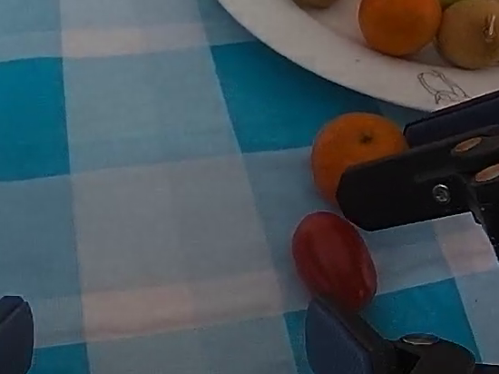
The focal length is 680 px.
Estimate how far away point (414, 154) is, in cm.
16.0
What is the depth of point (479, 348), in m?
0.18
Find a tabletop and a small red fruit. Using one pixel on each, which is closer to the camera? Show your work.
Tabletop: at (8, 99), depth ≈ 24.1 cm
Small red fruit: at (332, 261), depth ≈ 18.2 cm
Comparison: 18.2 < 24.1
Answer: small red fruit
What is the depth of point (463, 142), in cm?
15.1
